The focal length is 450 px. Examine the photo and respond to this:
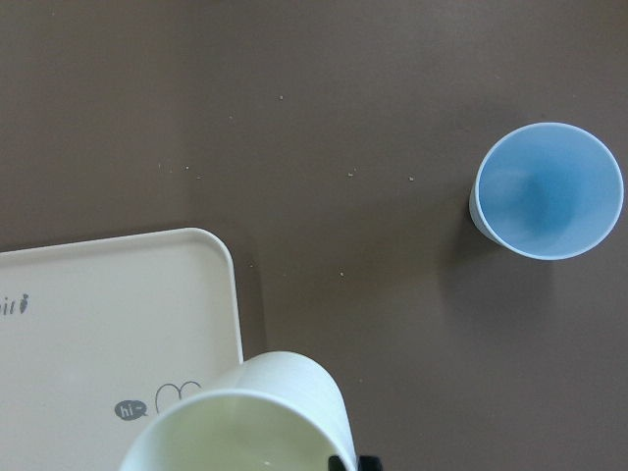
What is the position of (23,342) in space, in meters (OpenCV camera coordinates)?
(-0.251, 0.094, 0.389)

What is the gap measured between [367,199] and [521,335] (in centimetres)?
14.8

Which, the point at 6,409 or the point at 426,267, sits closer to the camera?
the point at 426,267

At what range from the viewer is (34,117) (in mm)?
398

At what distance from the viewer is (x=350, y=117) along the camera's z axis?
352 mm

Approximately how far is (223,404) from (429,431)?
19.5 centimetres

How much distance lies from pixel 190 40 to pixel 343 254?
0.218 m

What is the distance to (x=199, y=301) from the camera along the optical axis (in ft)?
1.195

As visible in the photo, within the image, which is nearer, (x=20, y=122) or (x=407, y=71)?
(x=407, y=71)

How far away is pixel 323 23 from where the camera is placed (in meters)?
0.359

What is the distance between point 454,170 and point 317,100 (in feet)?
0.390

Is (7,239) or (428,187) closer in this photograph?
(428,187)

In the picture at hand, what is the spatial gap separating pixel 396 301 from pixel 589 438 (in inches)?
6.34

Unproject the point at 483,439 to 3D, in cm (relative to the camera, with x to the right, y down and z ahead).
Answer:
(12.1, 14.8, 32.6)

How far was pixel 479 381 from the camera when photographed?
328 millimetres

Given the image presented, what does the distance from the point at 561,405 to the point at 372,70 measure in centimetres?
28.1

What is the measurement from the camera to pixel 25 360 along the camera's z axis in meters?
0.388

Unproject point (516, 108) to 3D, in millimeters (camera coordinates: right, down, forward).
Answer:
(147, -92, 332)

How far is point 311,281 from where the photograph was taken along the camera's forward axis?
352 millimetres

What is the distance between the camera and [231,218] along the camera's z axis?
1.196 ft

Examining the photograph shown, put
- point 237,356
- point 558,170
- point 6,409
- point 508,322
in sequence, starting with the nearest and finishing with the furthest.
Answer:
point 558,170
point 508,322
point 237,356
point 6,409

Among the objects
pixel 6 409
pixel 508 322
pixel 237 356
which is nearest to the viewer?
pixel 508 322

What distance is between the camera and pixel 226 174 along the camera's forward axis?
367 millimetres
